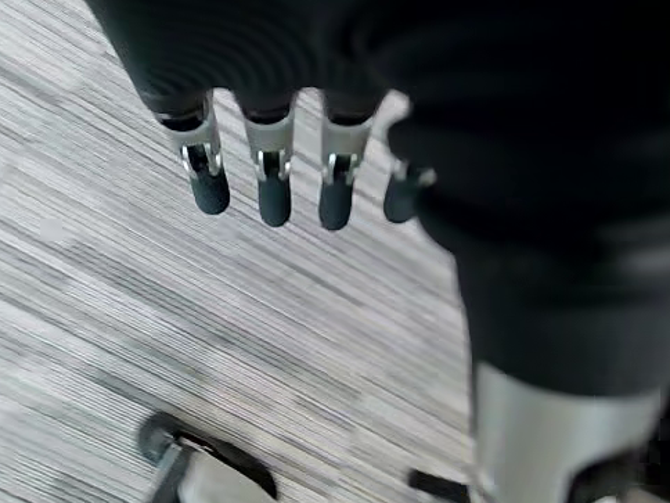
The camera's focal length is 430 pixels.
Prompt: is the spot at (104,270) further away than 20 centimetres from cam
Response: Yes

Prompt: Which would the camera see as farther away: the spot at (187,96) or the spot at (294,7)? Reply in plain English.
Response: The spot at (187,96), I'd say.

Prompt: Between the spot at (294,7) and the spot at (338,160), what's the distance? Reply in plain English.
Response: Around 10.3 centimetres.

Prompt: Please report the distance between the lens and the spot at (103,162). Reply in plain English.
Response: Estimated at 51.1 centimetres.

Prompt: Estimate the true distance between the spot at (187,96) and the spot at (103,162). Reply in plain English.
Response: Estimated: 46.2 centimetres.

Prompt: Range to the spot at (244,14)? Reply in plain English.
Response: Roughly 7.2 centimetres from the viewpoint.

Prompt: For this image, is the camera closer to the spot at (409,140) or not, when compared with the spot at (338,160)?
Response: Yes

